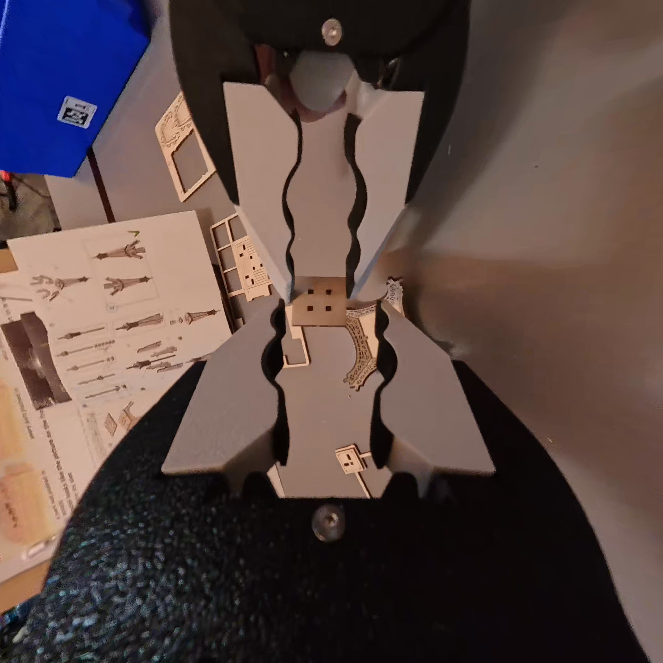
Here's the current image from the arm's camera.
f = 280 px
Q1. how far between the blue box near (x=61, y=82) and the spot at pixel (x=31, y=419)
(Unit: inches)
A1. 14.1 inches.

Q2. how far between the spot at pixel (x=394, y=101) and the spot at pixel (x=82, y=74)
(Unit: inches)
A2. 15.9 inches.

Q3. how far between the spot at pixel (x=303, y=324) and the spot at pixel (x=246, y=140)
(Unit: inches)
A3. 3.6 inches.

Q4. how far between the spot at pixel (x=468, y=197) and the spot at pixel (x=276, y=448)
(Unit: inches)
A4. 7.7 inches.

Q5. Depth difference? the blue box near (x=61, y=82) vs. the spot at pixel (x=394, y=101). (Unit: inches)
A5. 7.8 inches.

